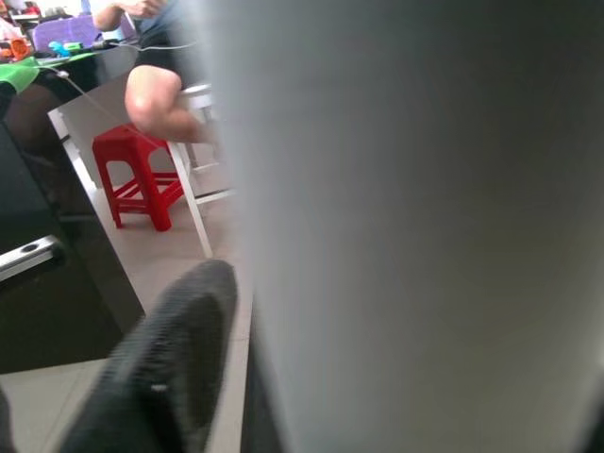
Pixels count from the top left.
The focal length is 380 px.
Is pixel (291, 132) at a shallower depth than pixel (155, 117)? Return a boolean.
true
Let me know the depth of pixel (406, 201).
0.05 m
Has pixel (453, 87) got more than 0.08 m of space between it and the camera? Return a boolean.
false
Pixel (427, 150) — depth?
0.05 m
